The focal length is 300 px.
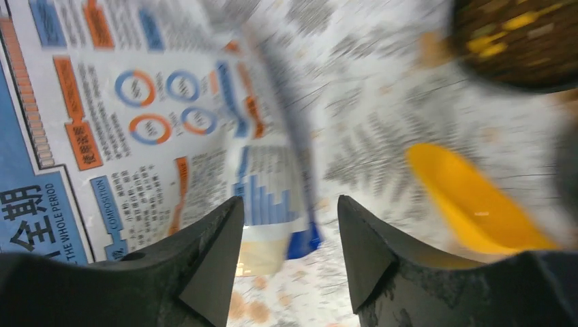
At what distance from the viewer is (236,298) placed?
0.391 metres

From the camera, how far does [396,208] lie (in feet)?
1.019

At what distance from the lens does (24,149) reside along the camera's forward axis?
0.496ft

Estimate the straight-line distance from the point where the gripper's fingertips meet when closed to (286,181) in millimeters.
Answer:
123

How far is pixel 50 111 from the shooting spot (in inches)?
6.40

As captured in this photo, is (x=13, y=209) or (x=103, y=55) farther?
(x=103, y=55)

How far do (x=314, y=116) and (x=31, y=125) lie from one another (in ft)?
0.828

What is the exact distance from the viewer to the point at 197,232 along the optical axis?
9.6cm

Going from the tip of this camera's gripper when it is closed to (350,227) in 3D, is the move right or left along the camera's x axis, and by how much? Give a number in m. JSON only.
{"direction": "right", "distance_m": 0.025}

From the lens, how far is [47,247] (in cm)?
14.7

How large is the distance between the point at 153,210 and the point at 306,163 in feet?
0.645

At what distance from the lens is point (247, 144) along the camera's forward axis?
0.820 feet

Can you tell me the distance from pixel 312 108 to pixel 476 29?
0.561 ft

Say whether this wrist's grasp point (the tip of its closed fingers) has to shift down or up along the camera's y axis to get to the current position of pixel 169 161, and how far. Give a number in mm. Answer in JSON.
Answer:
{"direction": "up", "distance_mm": 22}

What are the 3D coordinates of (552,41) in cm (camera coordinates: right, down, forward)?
(20.3, -9.8, 22.8)

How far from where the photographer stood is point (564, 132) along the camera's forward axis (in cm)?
25.5

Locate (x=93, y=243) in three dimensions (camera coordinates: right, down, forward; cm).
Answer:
(-10.8, 4.2, 15.9)

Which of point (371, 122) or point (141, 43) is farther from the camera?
point (371, 122)

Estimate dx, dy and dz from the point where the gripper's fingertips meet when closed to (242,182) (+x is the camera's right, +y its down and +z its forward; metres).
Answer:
(-0.039, -0.006, 0.092)

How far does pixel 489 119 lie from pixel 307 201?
202mm

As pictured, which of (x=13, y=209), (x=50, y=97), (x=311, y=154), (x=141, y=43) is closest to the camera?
(x=13, y=209)

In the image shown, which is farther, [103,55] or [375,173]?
[375,173]

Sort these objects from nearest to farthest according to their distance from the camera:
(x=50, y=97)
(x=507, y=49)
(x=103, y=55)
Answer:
(x=50, y=97) → (x=103, y=55) → (x=507, y=49)

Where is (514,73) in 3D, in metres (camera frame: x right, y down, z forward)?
(0.183, -0.076, 0.239)

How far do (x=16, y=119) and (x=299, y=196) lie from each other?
0.210 metres

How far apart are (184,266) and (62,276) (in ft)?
0.115

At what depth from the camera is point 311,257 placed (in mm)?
349
